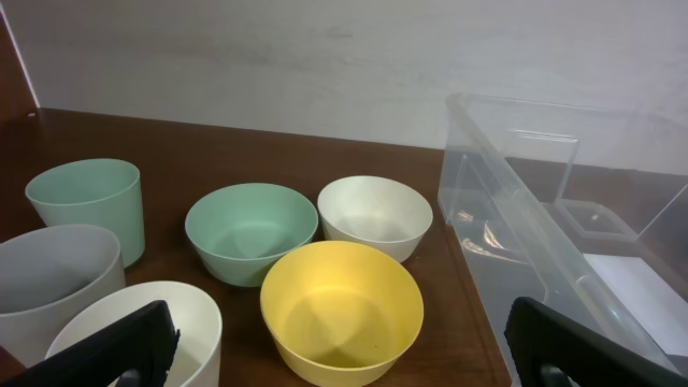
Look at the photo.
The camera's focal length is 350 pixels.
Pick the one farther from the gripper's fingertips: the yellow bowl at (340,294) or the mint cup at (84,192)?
mint cup

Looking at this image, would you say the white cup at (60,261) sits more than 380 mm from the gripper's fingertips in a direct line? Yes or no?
no

